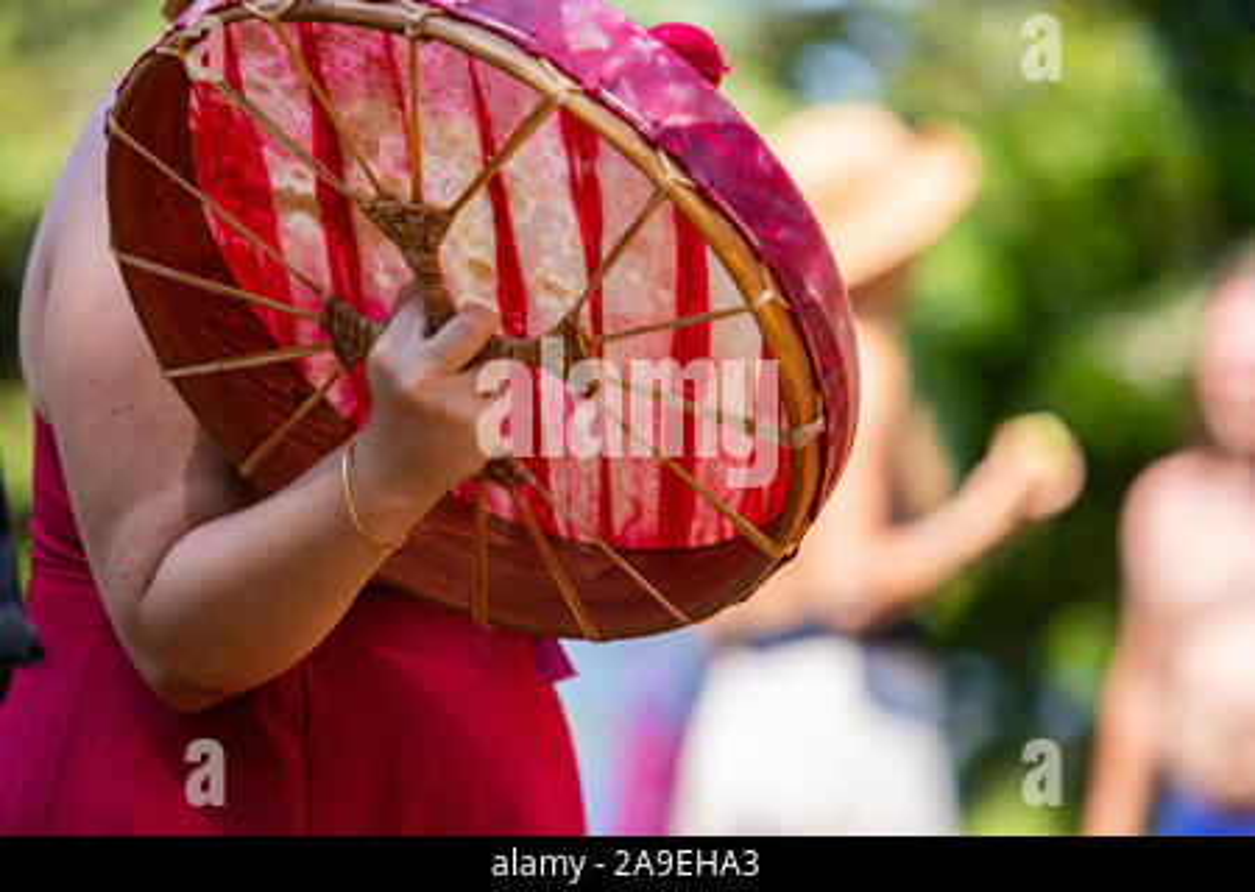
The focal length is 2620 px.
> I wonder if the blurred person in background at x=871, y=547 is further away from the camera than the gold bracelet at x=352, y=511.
yes
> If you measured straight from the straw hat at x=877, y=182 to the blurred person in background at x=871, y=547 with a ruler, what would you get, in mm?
approx. 571 mm
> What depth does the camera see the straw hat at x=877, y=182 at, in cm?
approx. 391.1 cm
